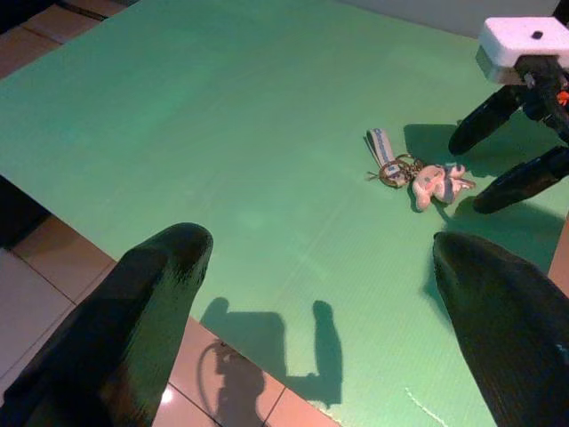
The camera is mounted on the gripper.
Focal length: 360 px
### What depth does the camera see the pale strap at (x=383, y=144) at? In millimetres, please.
The z-distance from the camera to the pale strap at (x=383, y=144) is 340 millimetres.

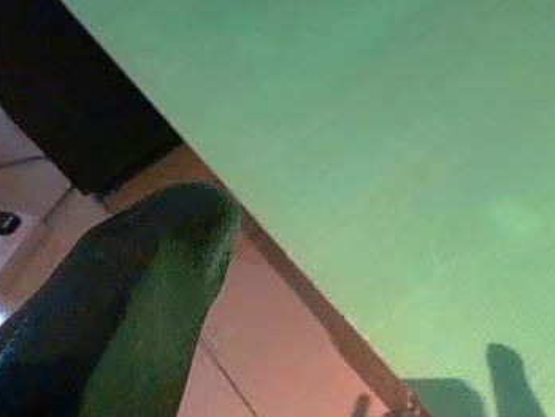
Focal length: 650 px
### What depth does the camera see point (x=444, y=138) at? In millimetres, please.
The z-distance from the camera to point (x=444, y=138) is 336 millimetres.

